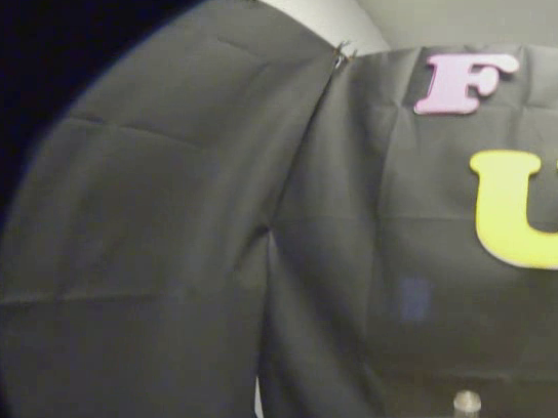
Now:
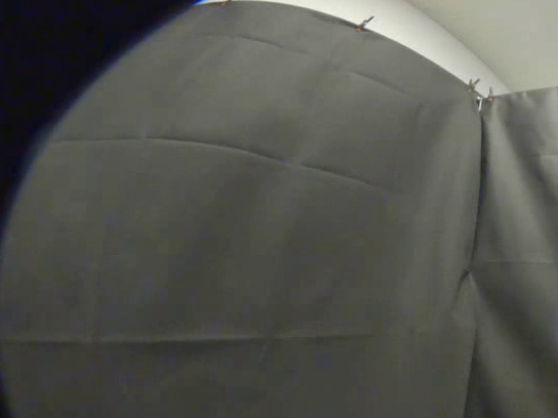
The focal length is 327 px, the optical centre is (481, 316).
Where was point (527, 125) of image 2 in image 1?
[372, 81]
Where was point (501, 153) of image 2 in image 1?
[333, 108]
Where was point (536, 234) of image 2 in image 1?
[344, 188]
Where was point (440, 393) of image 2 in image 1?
[229, 367]
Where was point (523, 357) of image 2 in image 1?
[318, 326]
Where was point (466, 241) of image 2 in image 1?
[271, 197]
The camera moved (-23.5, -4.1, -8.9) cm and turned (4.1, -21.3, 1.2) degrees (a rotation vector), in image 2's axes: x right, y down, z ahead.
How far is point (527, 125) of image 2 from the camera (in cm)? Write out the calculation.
Match in image 1: (372, 81)
Lens distortion: too large to triangulate
Estimated depth ≈ 101.3 cm
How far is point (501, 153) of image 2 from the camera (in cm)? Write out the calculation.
Match in image 1: (333, 108)
Lens distortion: too large to triangulate
Estimated depth ≈ 103.6 cm
